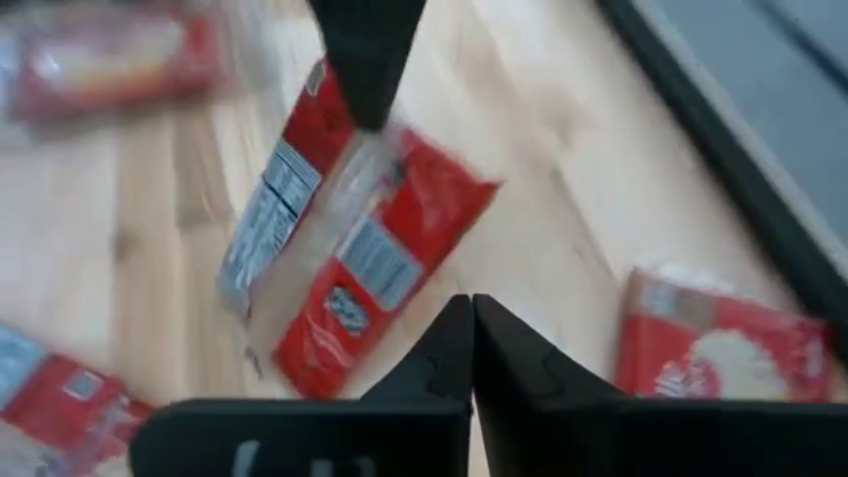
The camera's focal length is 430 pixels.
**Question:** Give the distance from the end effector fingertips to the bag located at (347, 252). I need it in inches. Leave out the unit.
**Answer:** 3.7

